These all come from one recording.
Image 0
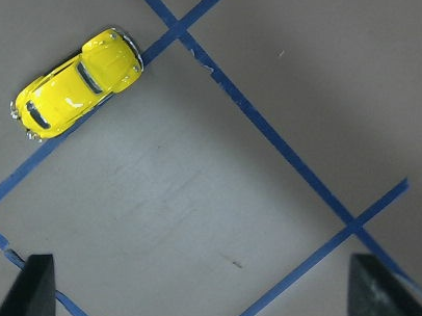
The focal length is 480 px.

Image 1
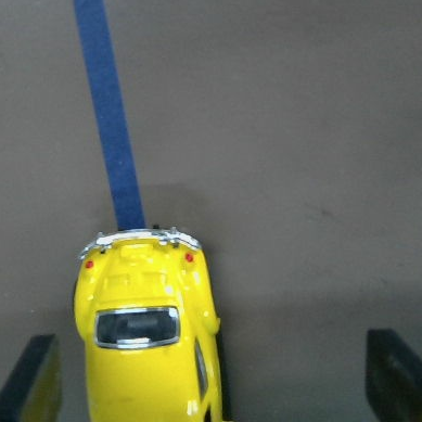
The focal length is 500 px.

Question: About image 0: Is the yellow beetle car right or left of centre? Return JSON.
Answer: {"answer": "left"}

